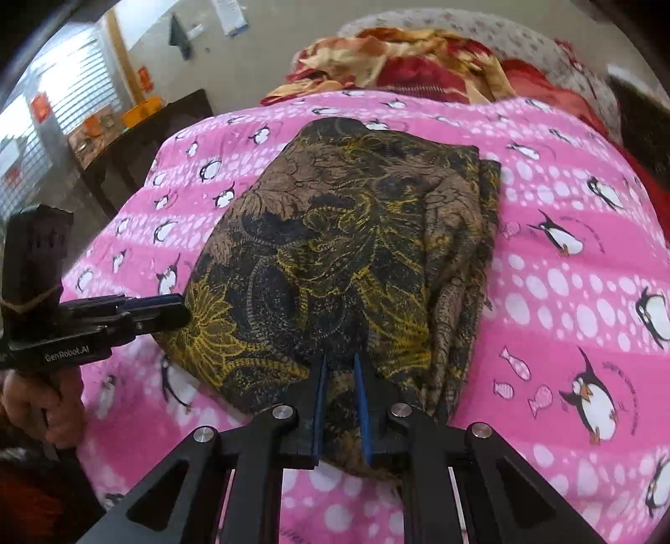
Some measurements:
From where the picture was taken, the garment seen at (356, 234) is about 6.1 in away.
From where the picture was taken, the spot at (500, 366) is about 4.6 in away.
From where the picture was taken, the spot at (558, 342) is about 4.3 in away.
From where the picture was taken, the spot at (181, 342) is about 6.4 in away.
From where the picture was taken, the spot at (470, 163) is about 7.3 in away.
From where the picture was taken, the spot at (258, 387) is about 5.1 in away.
